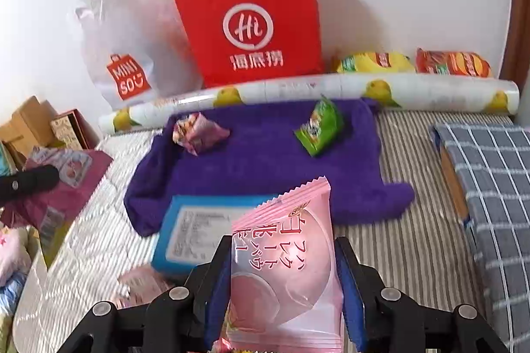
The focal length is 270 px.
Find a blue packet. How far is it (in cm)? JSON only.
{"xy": [193, 234], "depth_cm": 24.6}
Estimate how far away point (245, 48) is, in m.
0.414
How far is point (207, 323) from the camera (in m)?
0.068
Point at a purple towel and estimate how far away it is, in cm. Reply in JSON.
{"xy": [264, 158], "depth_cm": 38.5}
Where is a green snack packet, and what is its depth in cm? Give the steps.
Position in the image: (321, 129)
Edges: (302, 146), (337, 109)
Span in pixels = √((337 − 302)² + (146 − 109)²) = 51 px
Real span ≈ 7.3 cm
Depth = focal length × real span ÷ span in pixels = 270 × 7.3 ÷ 51 = 38.6 cm
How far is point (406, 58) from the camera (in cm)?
46.0
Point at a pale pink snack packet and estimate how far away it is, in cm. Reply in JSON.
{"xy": [291, 270], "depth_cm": 9.6}
